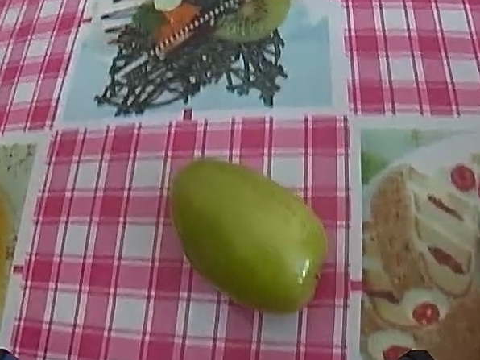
1. check: width of the green oval fruit at (248, 235) < 0.02 m?
(A) Yes
(B) No
(B) No
2. How far into the scene is the green oval fruit at (248, 235), counting from the camera?
(A) 0.134 m
(B) 0.493 m
(C) 0.945 m
(D) 0.257 m
(A) 0.134 m
3. How long does the green oval fruit at (248, 235) measure from end to end?
(A) 0.024 m
(B) 0.011 m
(C) 0.052 m
(C) 0.052 m
